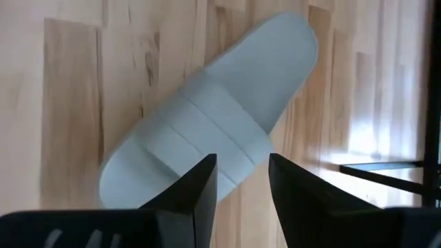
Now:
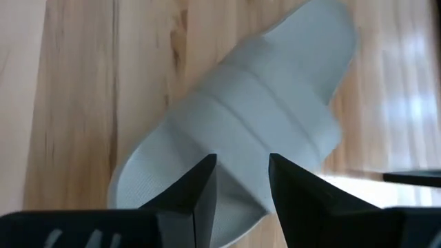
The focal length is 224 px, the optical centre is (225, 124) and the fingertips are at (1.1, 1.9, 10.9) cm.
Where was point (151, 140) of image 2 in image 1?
[126, 148]
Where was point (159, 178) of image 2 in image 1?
[136, 178]
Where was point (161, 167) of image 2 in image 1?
[136, 169]
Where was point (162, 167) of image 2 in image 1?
[137, 168]
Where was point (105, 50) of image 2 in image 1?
[91, 71]
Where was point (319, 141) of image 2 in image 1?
[252, 155]
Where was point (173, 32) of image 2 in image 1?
[147, 53]
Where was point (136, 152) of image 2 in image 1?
[113, 157]
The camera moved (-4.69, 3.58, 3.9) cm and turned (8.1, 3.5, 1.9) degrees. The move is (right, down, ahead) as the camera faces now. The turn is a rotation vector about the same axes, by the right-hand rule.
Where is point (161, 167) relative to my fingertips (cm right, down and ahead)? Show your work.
In image 1: (136, 169)
Lens distortion: small
With the camera's turn undone = (136, 169) rotated by (-8.1, -3.5, -1.9) degrees = (118, 208)
Shift in x = 118 - 161 = -43 px
Pixels from centre = 118 - 225 = -107 px
Depth = (focal length · move right - pixels from centre · move ahead) / shift = (224 · (-4.69) - (-107) · 3.9) / (-43) = (-1050.56 - (-417.3)) / (-43) = -633.26 / (-43) = 14.7 cm
Right of the camera = (x - centre x) · depth / focal length = (161 - 225) · 14.7 / 224 = -4.2 cm
Down from the camera = (y - centre y) · depth / focal length = (167 - 124) · 14.7 / 224 = 2.8 cm
Offset = (right, down, depth) - fingertips = (-4.2, 2.8, 14.7) - (1.1, 1.9, 10.9) = (-5.3, 0.9, 3.8) cm
Between the fingers? no
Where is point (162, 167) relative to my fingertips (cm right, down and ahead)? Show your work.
In image 1: (137, 168)
Lens distortion: small
With the camera's turn undone = (137, 168) rotated by (-8.1, -3.5, -1.9) degrees = (119, 207)
Shift in x = 119 - 162 = -43 px
Pixels from centre = 119 - 225 = -106 px
Depth = (focal length · move right - pixels from centre · move ahead) / shift = (224 · (-4.69) - (-106) · 3.9) / (-43) = (-1050.56 - (-413.4)) / (-43) = -637.16 / (-43) = 14.8 cm
Right of the camera = (x - centre x) · depth / focal length = (162 - 225) · 14.8 / 224 = -4.2 cm
Down from the camera = (y - centre y) · depth / focal length = (167 - 124) · 14.8 / 224 = 2.8 cm
Offset = (right, down, depth) - fingertips = (-4.2, 2.8, 14.8) - (1.1, 1.9, 10.9) = (-5.3, 0.9, 3.9) cm
Between the fingers? no
